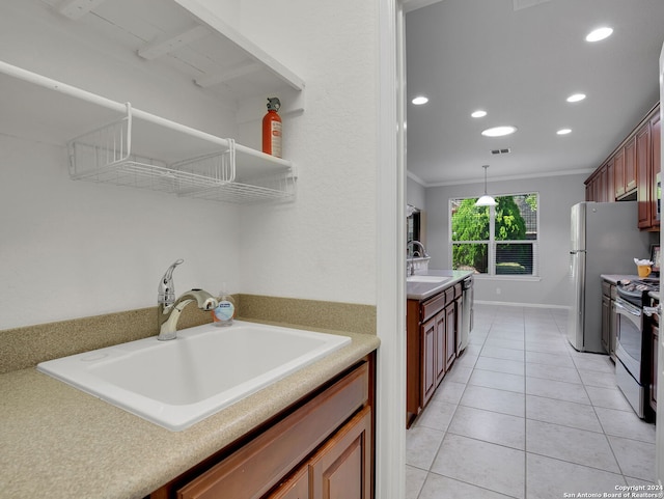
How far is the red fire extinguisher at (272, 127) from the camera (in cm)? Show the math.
Edge pixels: (272, 97), (272, 156)
True size: about 22.8 cm
Apparent size = 156 - 97 = 59 px
Focal length: about 340 px
Depth = focal length * true size / apparent size = 340 * 22.8 / 59 = 131.4 cm
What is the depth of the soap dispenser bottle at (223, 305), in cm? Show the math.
Edge pixels: (226, 286), (213, 322)
True size: about 13.9 cm
Apparent size = sqrt((226 - 213)^2 + (322 - 286)^2) = 38 px
Depth = focal length * true size / apparent size = 340 * 13.9 / 38 = 124.4 cm
